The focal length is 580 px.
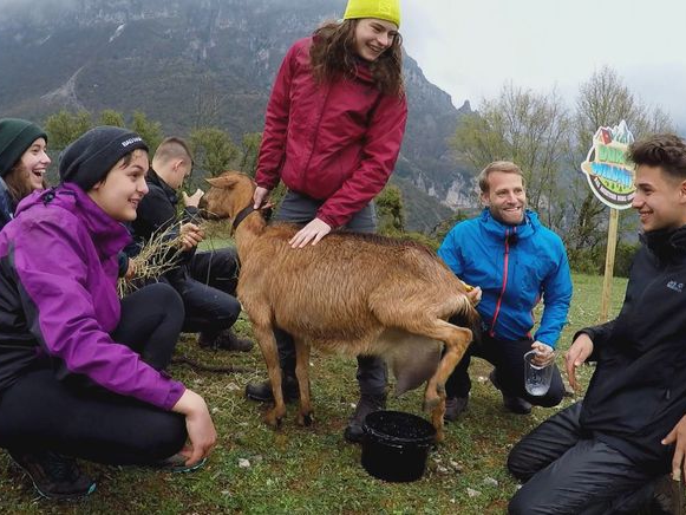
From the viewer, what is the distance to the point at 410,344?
439cm

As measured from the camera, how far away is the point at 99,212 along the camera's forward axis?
3.01m

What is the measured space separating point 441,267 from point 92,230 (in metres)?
2.43

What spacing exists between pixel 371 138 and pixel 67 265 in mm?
2532

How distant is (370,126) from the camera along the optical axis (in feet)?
14.9

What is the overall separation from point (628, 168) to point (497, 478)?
7584mm

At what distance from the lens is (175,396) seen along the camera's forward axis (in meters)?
2.74

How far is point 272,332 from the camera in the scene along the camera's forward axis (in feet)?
15.2

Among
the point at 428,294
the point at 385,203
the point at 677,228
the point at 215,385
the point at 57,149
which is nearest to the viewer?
the point at 677,228

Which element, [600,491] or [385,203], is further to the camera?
[385,203]

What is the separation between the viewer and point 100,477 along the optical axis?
365 cm

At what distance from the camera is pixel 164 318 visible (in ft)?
11.6

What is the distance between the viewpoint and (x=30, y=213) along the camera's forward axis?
282cm

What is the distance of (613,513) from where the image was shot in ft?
12.1

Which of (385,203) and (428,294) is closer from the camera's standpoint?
(428,294)

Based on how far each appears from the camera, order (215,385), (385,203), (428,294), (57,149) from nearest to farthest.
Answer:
(428,294) → (215,385) → (385,203) → (57,149)

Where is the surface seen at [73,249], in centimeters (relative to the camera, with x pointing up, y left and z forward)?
(4, 128, 285)

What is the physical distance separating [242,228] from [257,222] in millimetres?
156

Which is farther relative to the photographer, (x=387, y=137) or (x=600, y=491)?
(x=387, y=137)

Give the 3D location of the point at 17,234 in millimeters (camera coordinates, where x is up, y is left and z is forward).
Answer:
(106, 1491, 2763)

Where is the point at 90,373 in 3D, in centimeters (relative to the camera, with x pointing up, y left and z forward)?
(-51, 110, 261)

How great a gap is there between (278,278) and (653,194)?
2774 mm

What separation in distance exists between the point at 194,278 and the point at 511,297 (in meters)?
3.64
